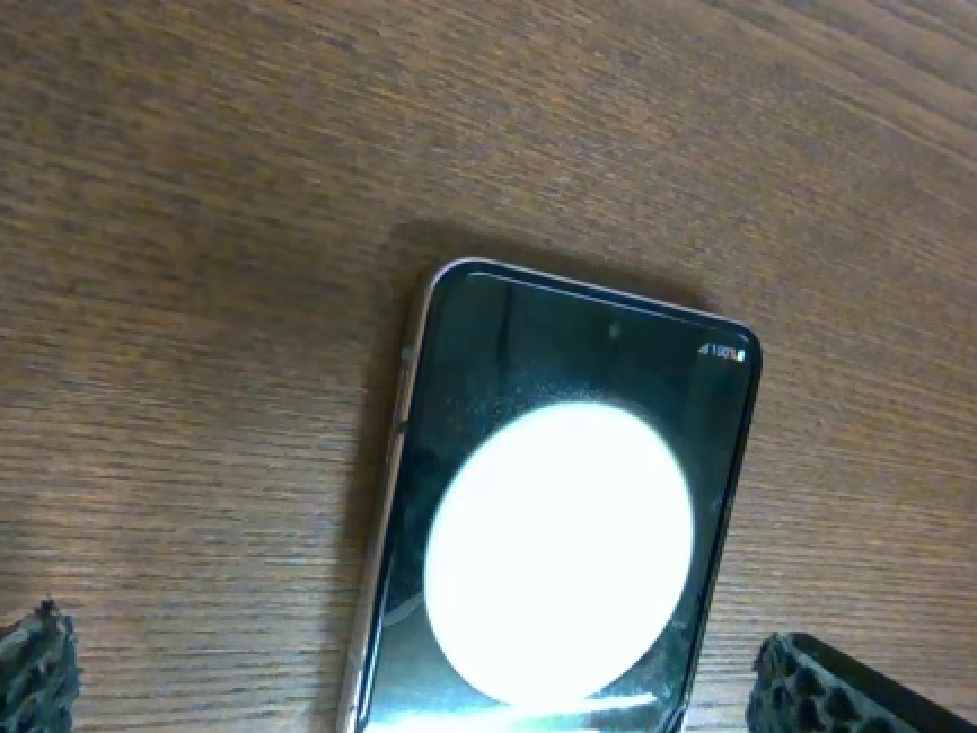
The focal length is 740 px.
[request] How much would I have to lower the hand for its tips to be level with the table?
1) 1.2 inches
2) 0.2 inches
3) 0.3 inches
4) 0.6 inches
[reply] 1
